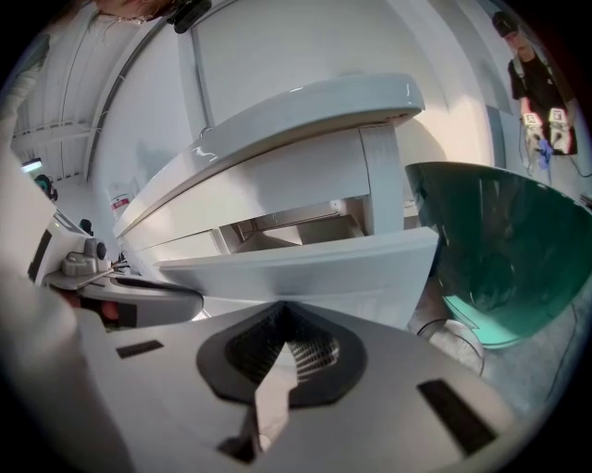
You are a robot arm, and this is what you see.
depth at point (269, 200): 20.3 centimetres.
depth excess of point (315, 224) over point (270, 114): 17.8 centimetres.
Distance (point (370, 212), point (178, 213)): 36.7 centimetres.
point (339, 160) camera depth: 16.1 centimetres.
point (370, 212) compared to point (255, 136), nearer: Point (255, 136).
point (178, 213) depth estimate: 25.1 centimetres.
